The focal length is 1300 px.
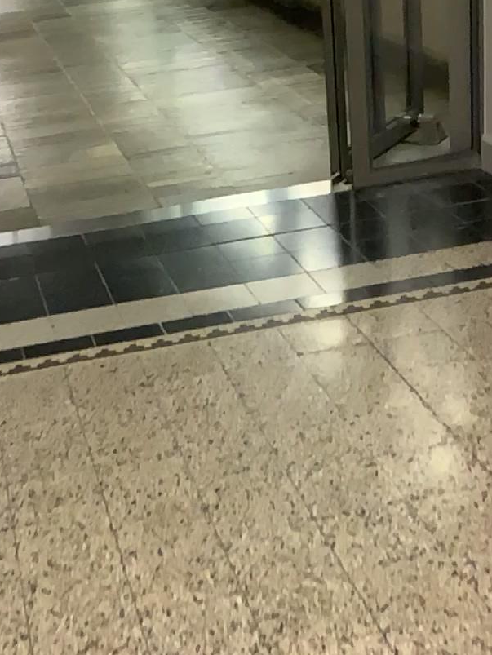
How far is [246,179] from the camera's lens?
4.98 meters

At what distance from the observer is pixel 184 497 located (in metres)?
2.81

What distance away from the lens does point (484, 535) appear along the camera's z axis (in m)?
2.57

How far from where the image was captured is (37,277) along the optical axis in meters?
4.20

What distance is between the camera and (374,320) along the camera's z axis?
3624 mm

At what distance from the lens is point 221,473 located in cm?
290

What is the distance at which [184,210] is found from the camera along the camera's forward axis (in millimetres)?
4706

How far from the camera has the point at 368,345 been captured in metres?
3.48

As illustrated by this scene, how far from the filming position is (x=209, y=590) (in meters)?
2.46
